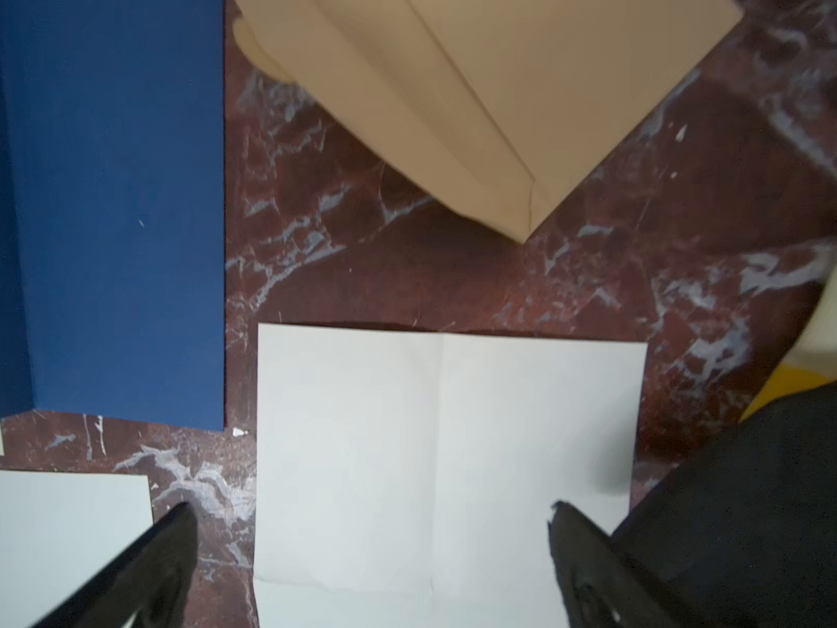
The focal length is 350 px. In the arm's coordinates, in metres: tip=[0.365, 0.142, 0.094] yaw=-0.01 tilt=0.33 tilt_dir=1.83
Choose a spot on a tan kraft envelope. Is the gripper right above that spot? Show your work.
Tan kraft envelope: pixel (492, 94)
Going straight down, the gripper lands at: (388, 399)
Offset right in the picture: about 0.043 m
Offset up in the picture: about 0.130 m
Picture right, in the arm's axes = (cos(yaw), sin(yaw)) = (cos(-0.01), sin(-0.01)) = (1.000, -0.010)
Picture up, in the arm's axes = (-sin(yaw), cos(yaw)) = (0.010, 1.000)
Move = offset right * picture right + offset up * picture up = 0.043 * (1.000, -0.010) + 0.130 * (0.010, 1.000) = (0.044, 0.130) m
Target = tip + move = (0.365, 0.142) + (0.044, 0.130) = (0.409, 0.272) m
Length of the move = sqrt(0.044^2 + 0.130^2) = 0.137 m
Lined up (within 0.02 m)? 0.137 >= 0.02, so no
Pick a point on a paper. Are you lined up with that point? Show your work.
Paper: pixel (426, 441)
Going straight down, the gripper lands at: (388, 399)
Offset right in the picture: about 0.019 m
Offset up in the picture: about -0.020 m
Picture right, in the arm's axes = (cos(yaw), sin(yaw)) = (cos(-0.01), sin(-0.01)) = (1.000, -0.010)
Picture up, in the arm's axes = (-sin(yaw), cos(yaw)) = (0.010, 1.000)
Move = offset right * picture right + offset up * picture up = 0.019 * (1.000, -0.010) + (-0.020) * (0.010, 1.000) = (0.019, -0.020) m
Target = tip + move = (0.365, 0.142) + (0.019, -0.020) = (0.384, 0.122) m
Length of the move = sqrt(0.019^2 + (-0.020)^2) = 0.028 m
Lined up (within 0.02 m)? 0.028 >= 0.02, so no
